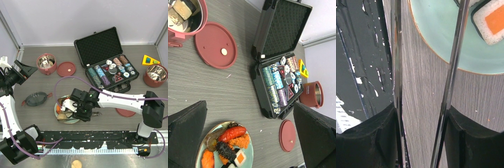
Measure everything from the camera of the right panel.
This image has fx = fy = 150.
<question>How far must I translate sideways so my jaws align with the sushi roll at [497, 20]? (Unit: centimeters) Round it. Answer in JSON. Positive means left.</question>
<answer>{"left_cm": -8}</answer>
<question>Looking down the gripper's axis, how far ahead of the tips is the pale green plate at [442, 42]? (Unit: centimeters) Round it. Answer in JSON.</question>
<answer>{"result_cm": 7}</answer>
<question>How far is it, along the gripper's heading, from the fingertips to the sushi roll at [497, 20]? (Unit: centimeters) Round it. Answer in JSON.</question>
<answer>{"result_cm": 7}</answer>
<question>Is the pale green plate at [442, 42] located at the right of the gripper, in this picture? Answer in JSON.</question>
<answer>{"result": true}</answer>
